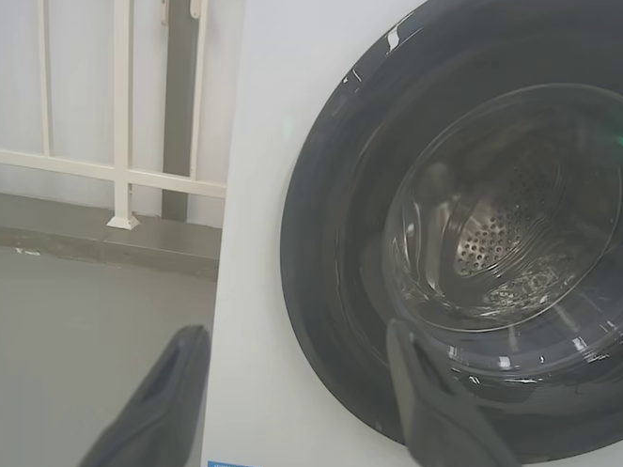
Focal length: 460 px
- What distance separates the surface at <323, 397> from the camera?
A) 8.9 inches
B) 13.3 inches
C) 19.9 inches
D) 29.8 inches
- C)
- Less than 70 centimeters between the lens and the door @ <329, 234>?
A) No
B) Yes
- B)
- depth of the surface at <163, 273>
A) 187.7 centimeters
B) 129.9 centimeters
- B)
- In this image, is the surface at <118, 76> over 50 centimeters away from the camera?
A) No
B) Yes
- B)
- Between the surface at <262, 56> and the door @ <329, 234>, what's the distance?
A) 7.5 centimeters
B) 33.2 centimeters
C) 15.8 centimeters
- C)
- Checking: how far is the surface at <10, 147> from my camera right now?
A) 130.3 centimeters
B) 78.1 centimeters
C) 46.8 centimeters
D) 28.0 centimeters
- A)
